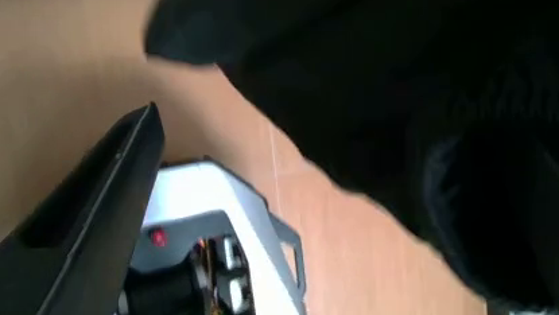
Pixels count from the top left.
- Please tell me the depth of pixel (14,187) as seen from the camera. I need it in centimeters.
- Depth: 93.3 centimetres.
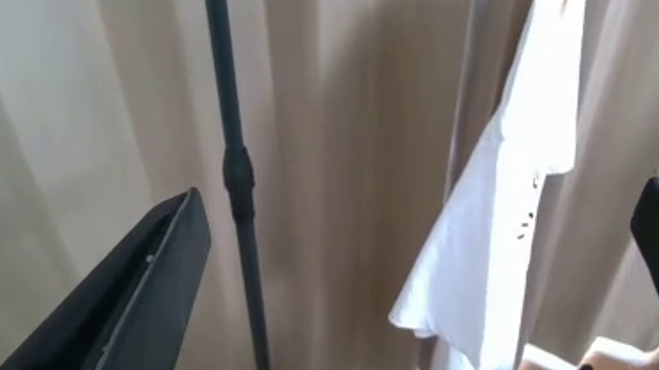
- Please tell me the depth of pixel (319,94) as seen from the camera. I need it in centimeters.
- Depth: 81.8 centimetres.
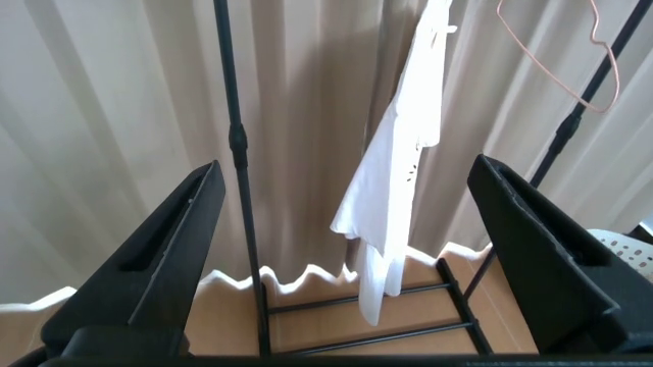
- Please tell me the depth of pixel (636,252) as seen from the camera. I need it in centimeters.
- Depth: 115.2 centimetres.
